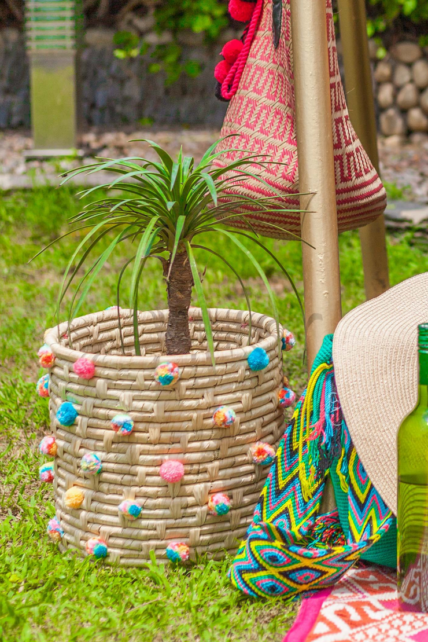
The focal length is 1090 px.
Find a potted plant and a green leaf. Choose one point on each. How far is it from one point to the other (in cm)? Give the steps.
Potted plant: at (161, 375), depth ≈ 125.8 cm
Green leaf: at (200, 301), depth ≈ 126.1 cm
Gap in the image plane ≈ 9.7 cm
Depth gap = 126.1 − 125.8 = 0.3 cm
Straight-line distance = √(gap in the image plane² + depth gap²) = √(9.7² + 0.3²) = 9.7 cm
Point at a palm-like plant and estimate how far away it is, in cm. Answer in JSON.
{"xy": [167, 230], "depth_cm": 133.0}
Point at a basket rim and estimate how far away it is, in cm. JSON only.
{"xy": [162, 358], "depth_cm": 126.9}
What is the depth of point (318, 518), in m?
1.320
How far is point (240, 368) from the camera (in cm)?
130.7
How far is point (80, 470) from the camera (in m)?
1.315
